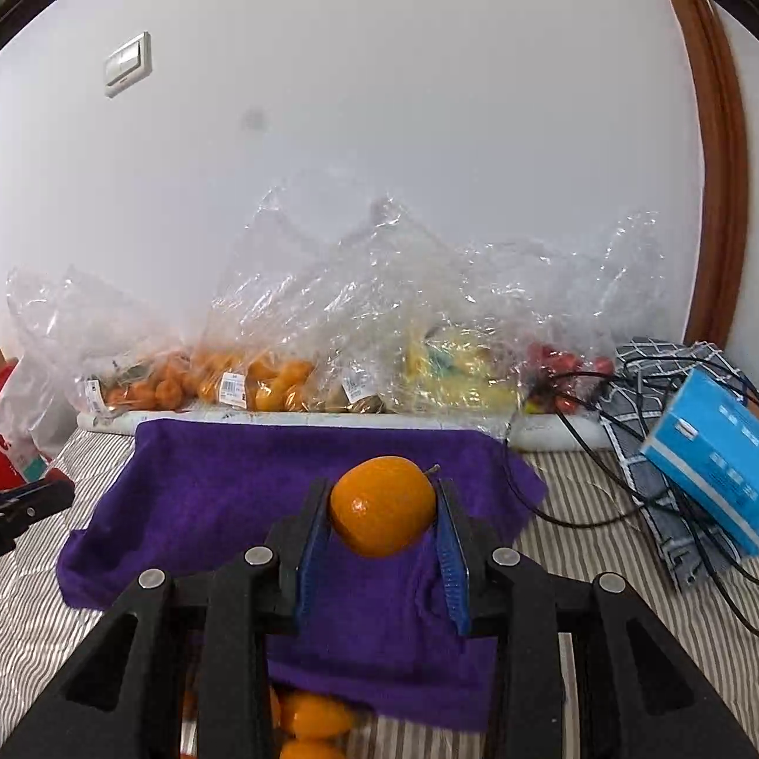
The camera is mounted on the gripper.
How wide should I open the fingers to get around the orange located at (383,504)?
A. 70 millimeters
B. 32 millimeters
B. 32 millimeters
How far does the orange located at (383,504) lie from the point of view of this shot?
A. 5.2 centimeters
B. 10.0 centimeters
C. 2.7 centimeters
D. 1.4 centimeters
B. 10.0 centimeters
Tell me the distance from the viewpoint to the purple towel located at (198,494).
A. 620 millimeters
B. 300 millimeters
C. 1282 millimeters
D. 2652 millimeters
B. 300 millimeters
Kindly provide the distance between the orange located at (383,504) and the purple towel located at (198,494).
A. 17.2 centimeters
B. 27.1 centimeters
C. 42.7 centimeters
B. 27.1 centimeters
